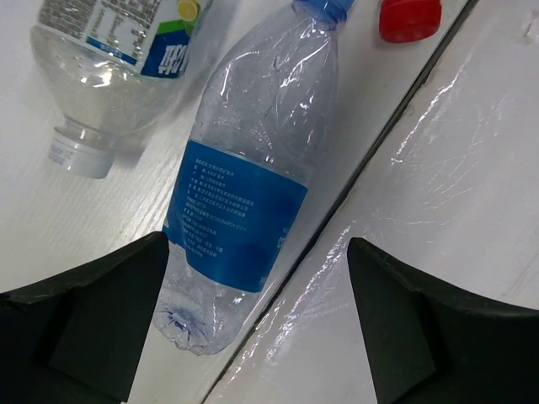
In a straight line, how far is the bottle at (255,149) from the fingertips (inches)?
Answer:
The bottle at (255,149) is located 2.0 in from the end effector's fingertips.
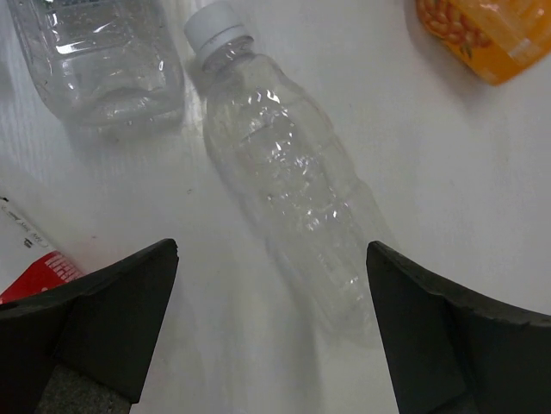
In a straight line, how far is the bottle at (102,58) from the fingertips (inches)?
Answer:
The bottle at (102,58) is located 6.0 in from the end effector's fingertips.
